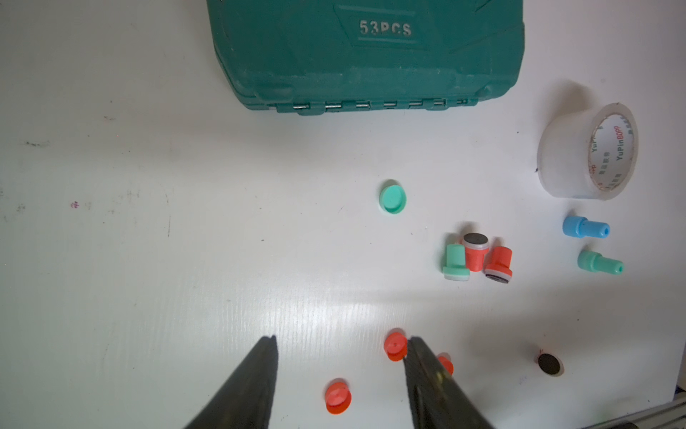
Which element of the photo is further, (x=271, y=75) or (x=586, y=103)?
(x=586, y=103)

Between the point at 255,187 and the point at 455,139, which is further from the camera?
the point at 455,139

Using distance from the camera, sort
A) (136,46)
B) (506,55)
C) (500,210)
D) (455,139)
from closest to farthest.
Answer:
1. (136,46)
2. (506,55)
3. (455,139)
4. (500,210)

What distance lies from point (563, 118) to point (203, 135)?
0.389 metres

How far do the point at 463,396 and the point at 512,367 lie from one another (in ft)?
1.151

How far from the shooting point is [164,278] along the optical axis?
0.187 m

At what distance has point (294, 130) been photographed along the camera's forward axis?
20.5 cm

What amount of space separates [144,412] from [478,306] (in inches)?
13.48

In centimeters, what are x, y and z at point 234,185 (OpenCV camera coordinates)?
(-8.8, -2.2, 19.6)

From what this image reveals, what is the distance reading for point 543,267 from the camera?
1.041 feet

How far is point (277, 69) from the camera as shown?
14.7cm

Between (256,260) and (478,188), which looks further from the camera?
(478,188)

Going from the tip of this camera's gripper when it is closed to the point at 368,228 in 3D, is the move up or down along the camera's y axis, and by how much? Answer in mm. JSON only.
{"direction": "up", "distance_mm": 37}

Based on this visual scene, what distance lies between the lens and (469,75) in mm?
188

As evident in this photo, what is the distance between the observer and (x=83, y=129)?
6.46 inches

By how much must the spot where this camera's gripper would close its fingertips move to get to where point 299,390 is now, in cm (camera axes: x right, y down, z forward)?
(-4.1, 11.0, 13.6)

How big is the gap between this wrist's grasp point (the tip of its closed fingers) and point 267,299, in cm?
13.7

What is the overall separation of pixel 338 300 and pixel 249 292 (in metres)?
0.083

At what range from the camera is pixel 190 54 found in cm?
17.8

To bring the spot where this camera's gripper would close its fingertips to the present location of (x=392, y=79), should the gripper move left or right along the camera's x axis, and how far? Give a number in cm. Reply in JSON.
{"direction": "right", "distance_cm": 3.7}

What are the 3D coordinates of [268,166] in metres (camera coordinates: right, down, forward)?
(-0.062, -0.037, 0.202)

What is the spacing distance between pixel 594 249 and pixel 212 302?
1.636 feet

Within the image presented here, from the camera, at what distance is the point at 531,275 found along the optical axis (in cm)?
31.2

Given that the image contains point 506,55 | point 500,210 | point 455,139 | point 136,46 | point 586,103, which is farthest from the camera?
point 586,103

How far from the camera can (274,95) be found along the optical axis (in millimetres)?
158

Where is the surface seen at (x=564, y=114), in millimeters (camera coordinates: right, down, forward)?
(272, -114, 292)

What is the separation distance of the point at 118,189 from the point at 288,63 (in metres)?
0.149
